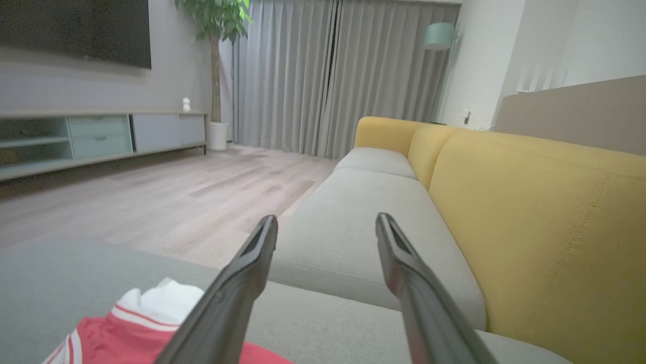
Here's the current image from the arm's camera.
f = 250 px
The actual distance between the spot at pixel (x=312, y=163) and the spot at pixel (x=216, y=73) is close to 1.58 meters.
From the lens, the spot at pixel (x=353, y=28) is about 3.12 meters away.
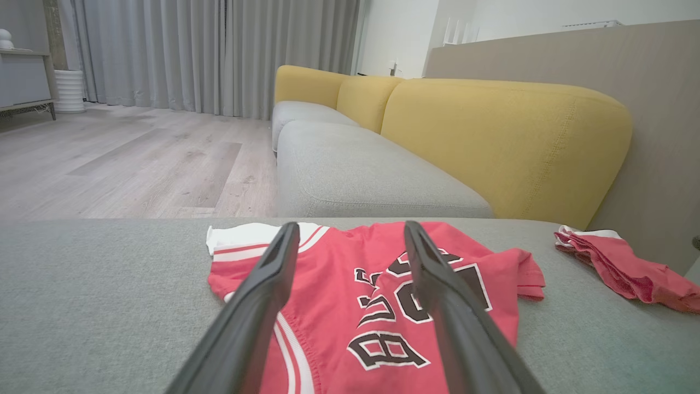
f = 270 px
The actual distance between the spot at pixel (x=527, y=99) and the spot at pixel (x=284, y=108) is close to 1.69 meters.
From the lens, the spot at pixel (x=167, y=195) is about 1.17 meters away.
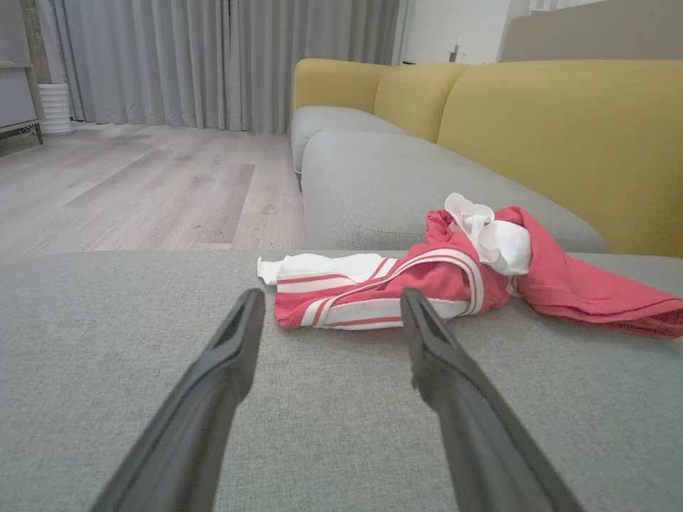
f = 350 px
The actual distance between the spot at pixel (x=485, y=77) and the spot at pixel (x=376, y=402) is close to 1.42 meters.
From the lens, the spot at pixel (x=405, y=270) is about 0.28 meters away.
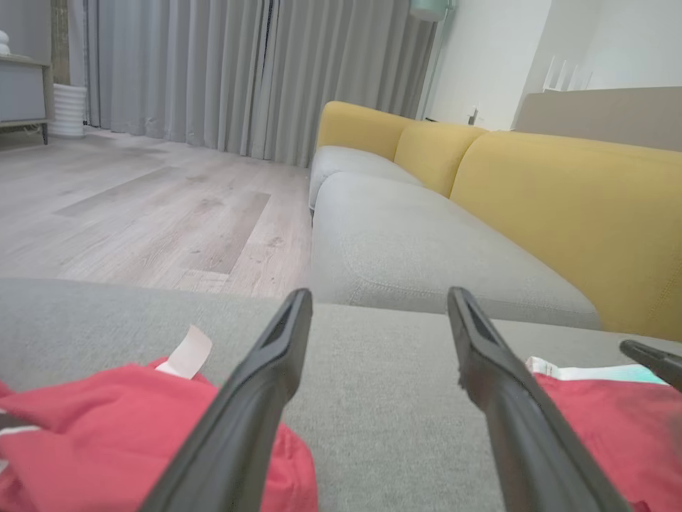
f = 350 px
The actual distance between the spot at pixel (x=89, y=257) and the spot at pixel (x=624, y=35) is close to 2.26 meters.
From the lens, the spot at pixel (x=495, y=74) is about 1.96 meters away.
